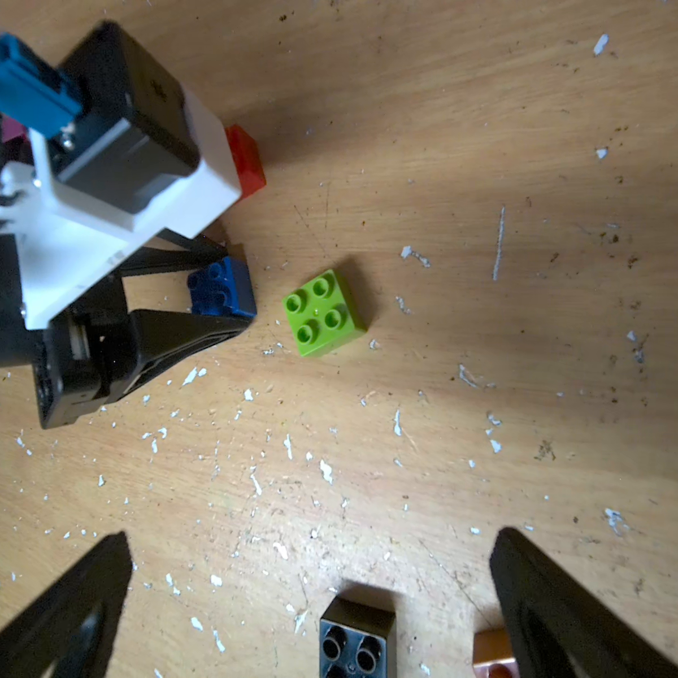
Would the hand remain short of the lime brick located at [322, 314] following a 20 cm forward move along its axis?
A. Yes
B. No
B. No

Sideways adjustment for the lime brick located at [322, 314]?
1.0 cm right

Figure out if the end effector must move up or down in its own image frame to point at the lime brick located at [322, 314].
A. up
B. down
A. up

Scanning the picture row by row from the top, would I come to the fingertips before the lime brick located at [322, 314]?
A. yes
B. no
B. no

